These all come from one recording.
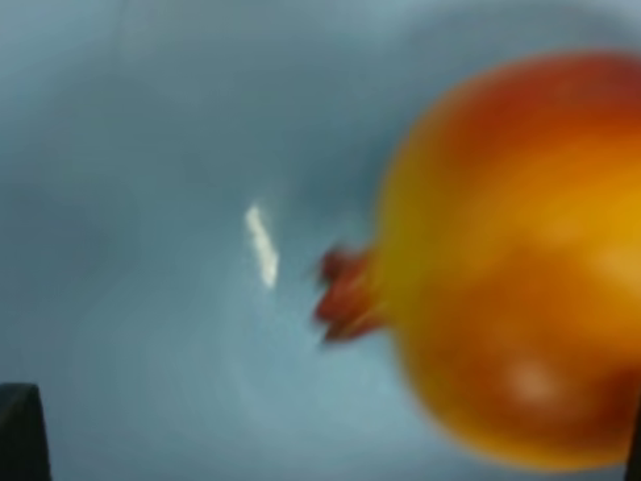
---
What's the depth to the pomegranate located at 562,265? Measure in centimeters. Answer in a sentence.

The depth is 13 cm.

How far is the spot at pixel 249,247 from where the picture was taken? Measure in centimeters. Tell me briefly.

Depth: 20 cm.

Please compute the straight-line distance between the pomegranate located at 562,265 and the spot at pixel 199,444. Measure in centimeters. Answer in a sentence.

I'd say 10 cm.

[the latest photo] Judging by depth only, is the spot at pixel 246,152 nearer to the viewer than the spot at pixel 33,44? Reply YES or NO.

NO.

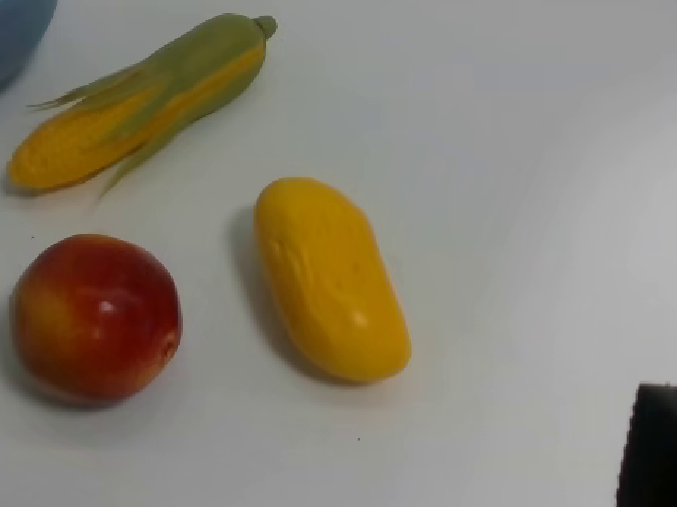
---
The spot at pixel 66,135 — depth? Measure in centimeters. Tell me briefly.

Looks like 48 cm.

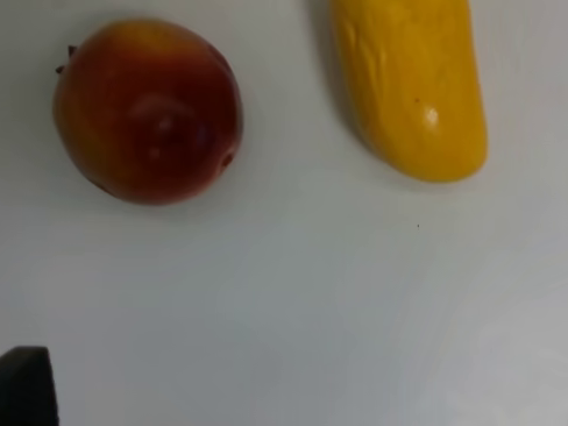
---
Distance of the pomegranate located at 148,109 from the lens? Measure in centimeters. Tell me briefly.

Maybe 28 cm.

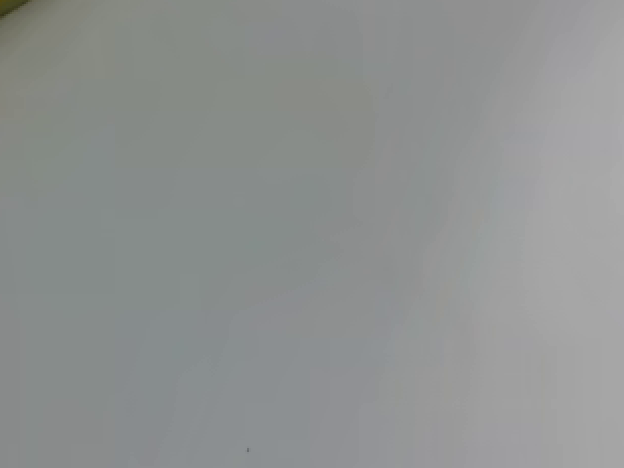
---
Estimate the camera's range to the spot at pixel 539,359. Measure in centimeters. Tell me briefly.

Roughly 46 cm from the viewpoint.

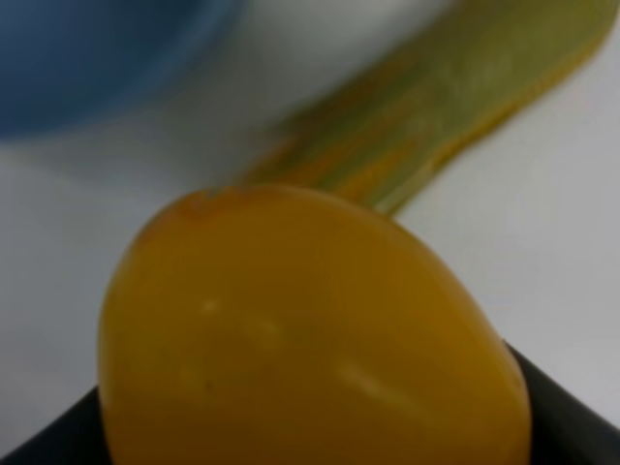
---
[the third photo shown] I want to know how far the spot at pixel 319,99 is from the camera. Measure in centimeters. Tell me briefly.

Depth: 35 cm.

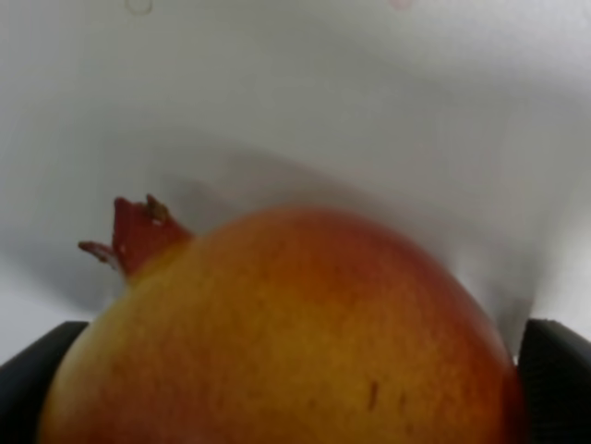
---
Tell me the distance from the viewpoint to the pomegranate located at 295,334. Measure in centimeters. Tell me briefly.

About 8 cm.

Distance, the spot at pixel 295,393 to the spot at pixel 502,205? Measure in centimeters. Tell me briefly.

Approximately 7 cm.

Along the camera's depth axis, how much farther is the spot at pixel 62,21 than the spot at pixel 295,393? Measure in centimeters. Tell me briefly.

Around 4 cm, I think.

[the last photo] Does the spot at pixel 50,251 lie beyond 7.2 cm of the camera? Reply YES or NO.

YES.

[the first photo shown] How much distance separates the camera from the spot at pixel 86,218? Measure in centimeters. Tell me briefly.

18 cm.

